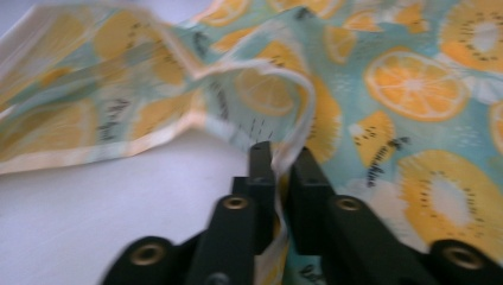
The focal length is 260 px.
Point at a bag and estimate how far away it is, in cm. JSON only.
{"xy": [415, 89], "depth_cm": 11.7}
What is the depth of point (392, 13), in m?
0.151
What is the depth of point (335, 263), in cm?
6.2
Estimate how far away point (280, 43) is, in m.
0.132
